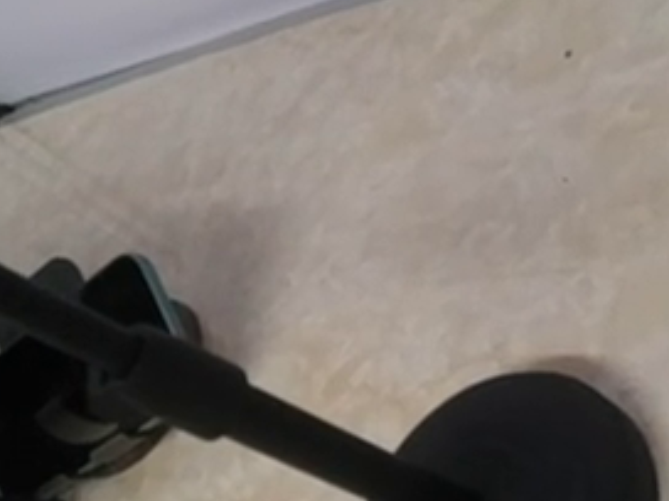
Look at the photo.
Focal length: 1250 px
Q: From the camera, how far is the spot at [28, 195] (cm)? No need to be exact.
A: The spot at [28, 195] sits about 84 centimetres away.
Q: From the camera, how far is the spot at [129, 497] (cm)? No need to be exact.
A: The spot at [129, 497] sits about 56 centimetres away.
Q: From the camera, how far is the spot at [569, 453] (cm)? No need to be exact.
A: The spot at [569, 453] sits about 37 centimetres away.
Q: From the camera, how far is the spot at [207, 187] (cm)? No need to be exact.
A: The spot at [207, 187] sits about 66 centimetres away.
